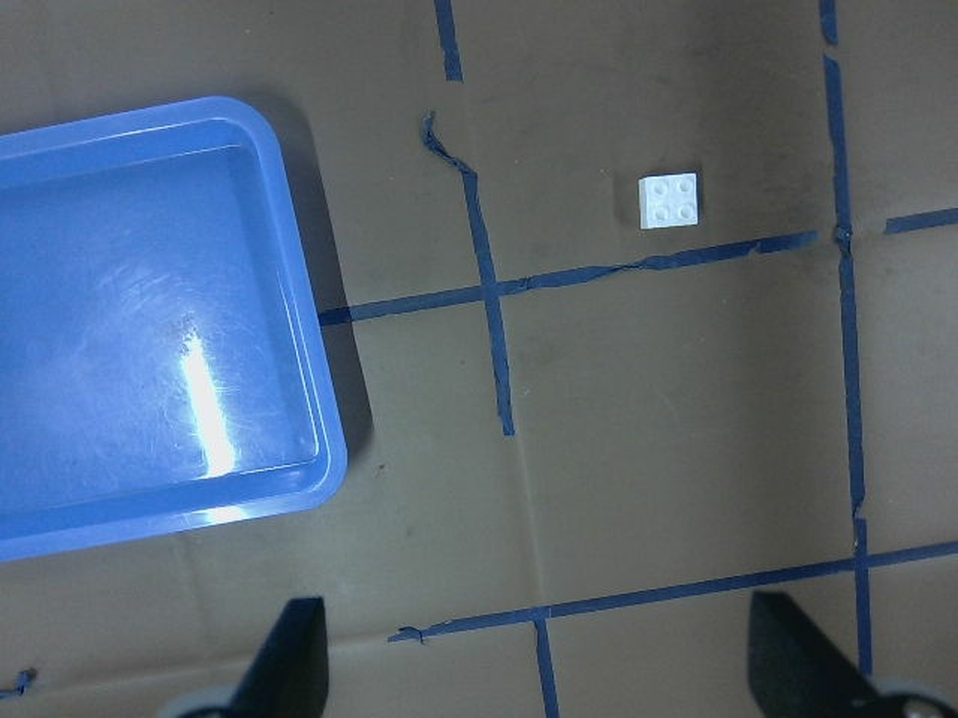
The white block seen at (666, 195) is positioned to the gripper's right.
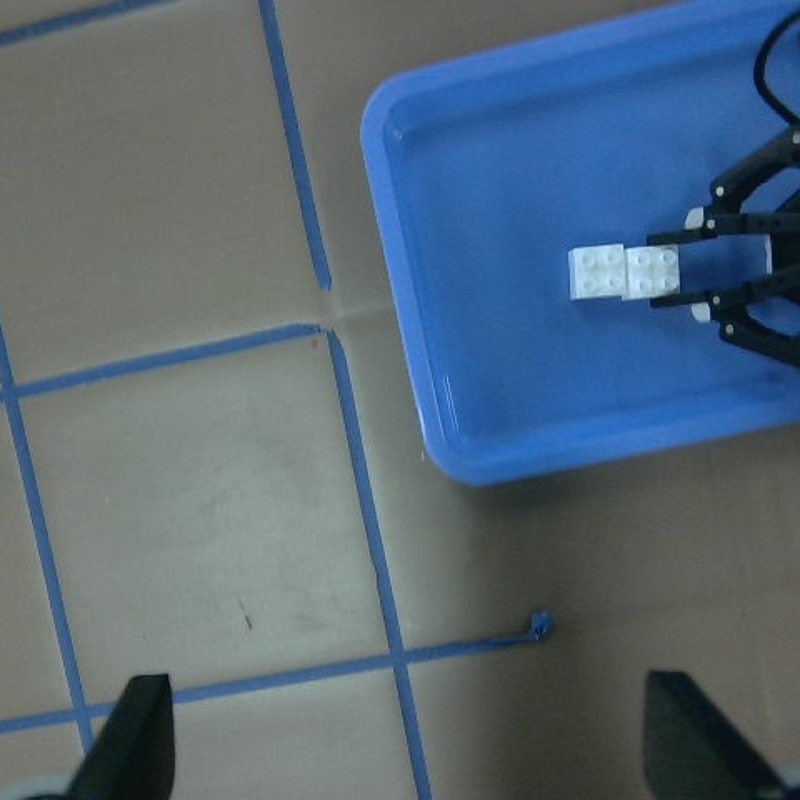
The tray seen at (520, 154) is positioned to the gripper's right.
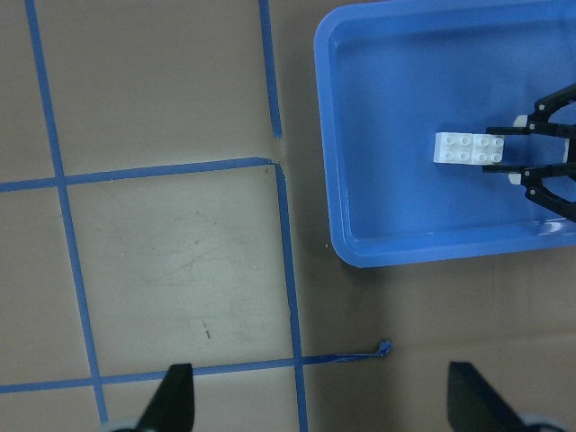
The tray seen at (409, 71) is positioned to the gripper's right.
